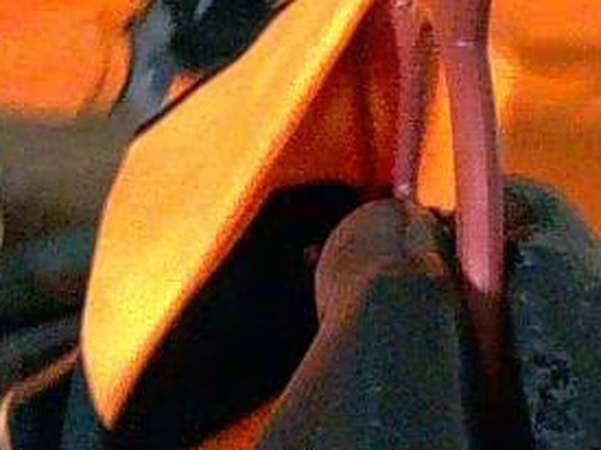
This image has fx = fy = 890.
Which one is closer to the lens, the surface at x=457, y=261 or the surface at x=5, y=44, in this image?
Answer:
The surface at x=457, y=261
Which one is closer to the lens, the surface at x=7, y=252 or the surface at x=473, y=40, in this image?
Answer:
The surface at x=473, y=40
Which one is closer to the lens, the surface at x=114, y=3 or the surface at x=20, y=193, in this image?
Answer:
The surface at x=114, y=3
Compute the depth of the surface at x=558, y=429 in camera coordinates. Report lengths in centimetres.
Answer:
Approximately 6.1 cm
